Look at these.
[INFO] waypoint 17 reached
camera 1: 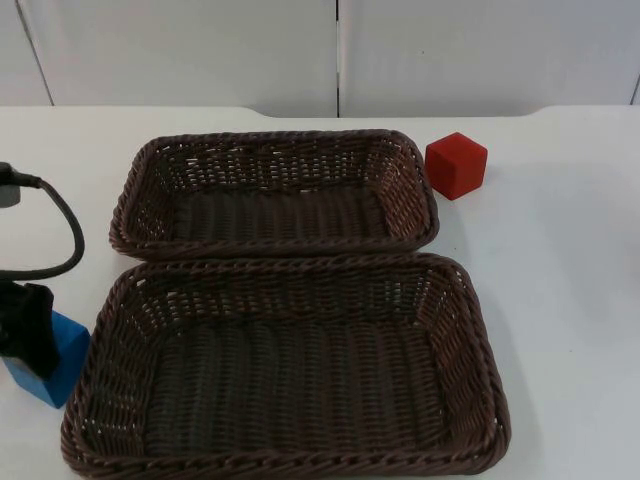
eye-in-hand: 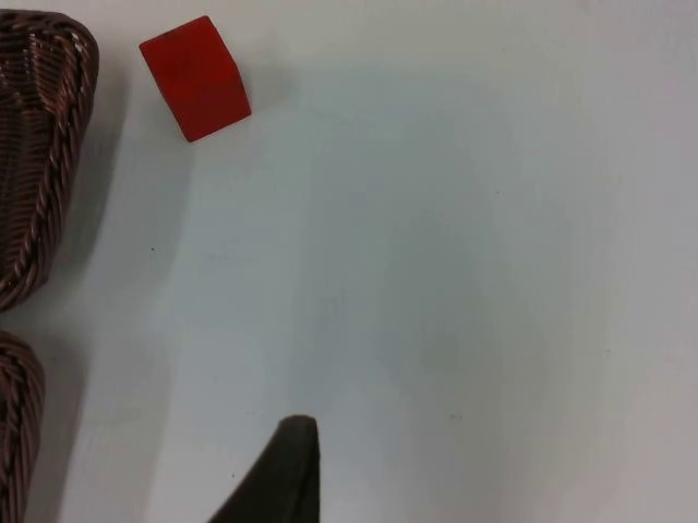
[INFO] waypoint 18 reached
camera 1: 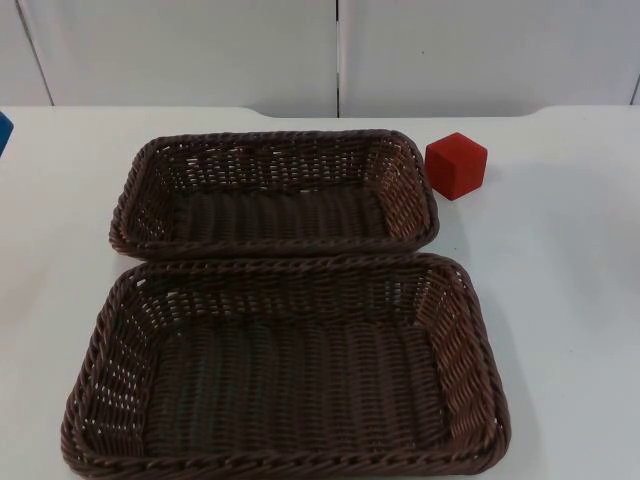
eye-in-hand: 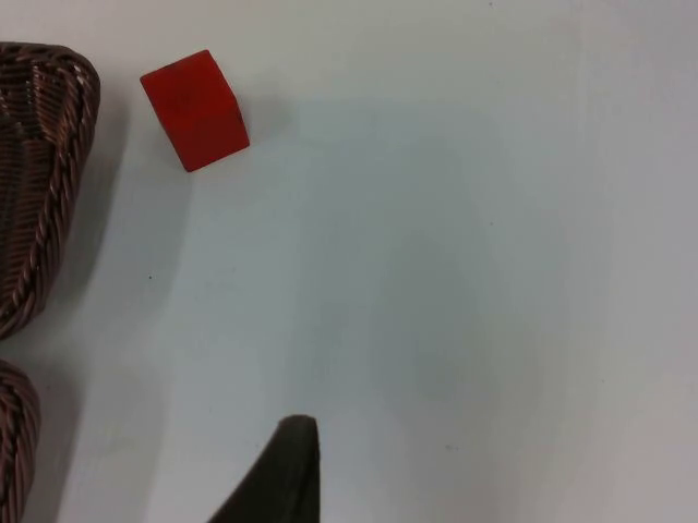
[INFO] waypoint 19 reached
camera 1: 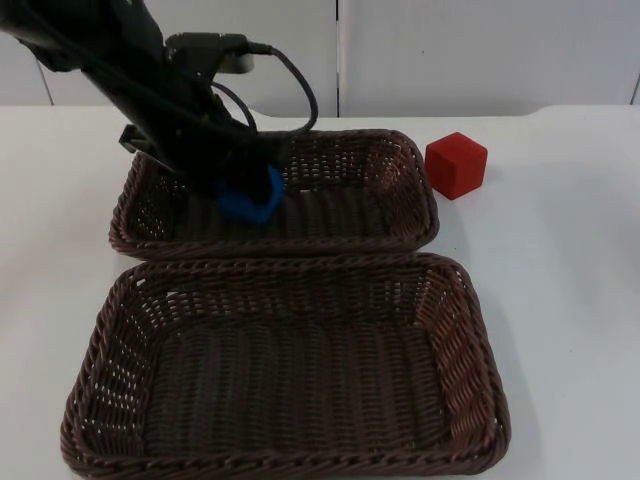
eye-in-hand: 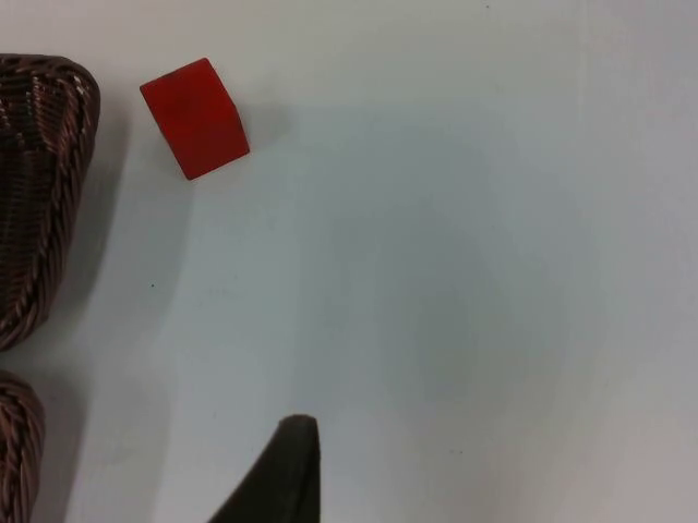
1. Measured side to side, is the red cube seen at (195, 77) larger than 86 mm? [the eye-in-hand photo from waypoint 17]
No
